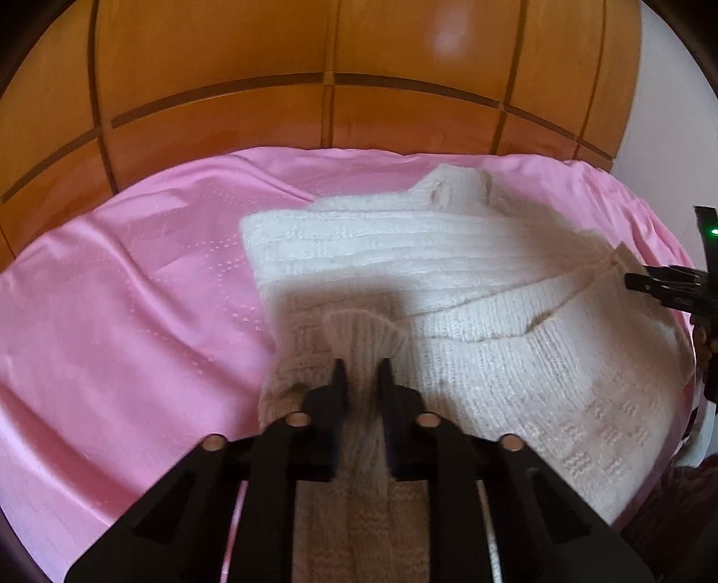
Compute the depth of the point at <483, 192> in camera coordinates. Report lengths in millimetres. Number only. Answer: 283
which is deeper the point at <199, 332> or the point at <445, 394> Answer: point at <199, 332>
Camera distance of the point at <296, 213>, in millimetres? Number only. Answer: 190
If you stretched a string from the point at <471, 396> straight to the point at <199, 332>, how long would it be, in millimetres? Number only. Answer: 173
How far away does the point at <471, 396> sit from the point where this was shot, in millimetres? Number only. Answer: 125
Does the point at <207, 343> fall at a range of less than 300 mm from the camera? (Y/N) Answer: Y
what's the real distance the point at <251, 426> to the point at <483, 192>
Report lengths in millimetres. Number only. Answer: 322
